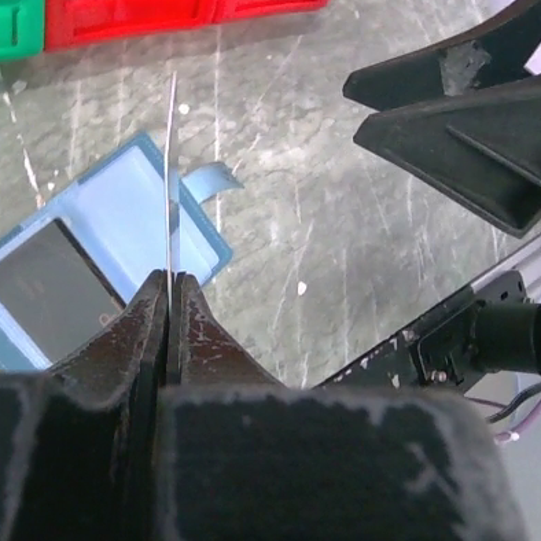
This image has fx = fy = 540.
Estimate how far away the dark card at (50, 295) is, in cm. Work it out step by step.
Real size ≈ 5.2 cm
Opposite edges: (17, 322), (92, 262)
Size in pixels = √((92 − 17)² + (322 − 262)²) = 96 px
Depth = focal length × real size ÷ size in pixels = 540 × 5.2 ÷ 96 = 29.2 cm
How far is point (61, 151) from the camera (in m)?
0.319
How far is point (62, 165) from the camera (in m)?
0.319
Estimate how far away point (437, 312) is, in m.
0.497
